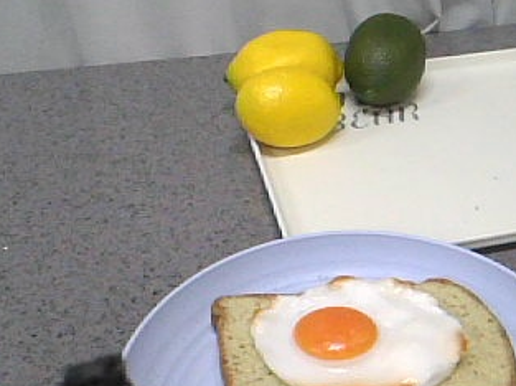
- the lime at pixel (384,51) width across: 6.3 centimetres
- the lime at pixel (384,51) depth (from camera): 62.7 centimetres
